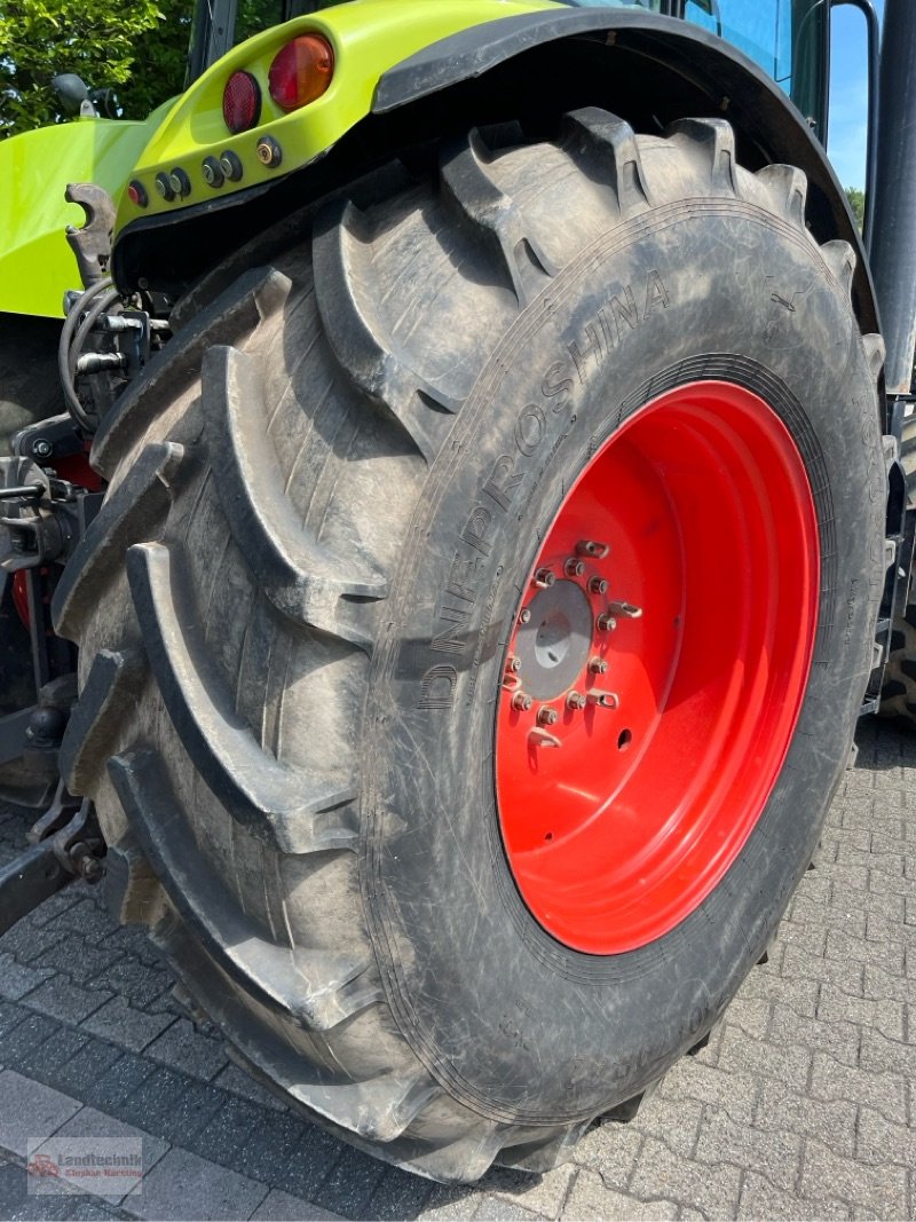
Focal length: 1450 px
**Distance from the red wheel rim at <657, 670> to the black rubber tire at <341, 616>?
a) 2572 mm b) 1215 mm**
b

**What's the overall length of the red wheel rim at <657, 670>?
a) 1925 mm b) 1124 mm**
b

